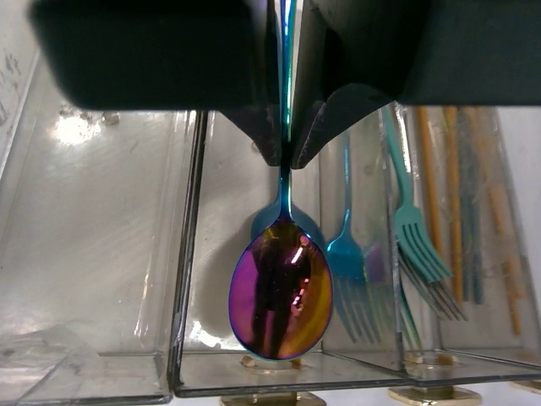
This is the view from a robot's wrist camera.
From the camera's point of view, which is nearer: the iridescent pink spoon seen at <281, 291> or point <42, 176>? iridescent pink spoon seen at <281, 291>
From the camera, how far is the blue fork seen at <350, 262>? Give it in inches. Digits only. 6.9
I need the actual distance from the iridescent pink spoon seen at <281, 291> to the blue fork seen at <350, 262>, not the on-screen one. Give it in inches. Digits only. 2.5
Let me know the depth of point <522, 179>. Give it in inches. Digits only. 10.4
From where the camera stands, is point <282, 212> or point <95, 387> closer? point <95, 387>
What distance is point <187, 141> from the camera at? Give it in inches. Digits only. 6.9
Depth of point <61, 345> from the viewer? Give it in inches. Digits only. 5.1
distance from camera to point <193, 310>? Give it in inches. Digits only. 6.0
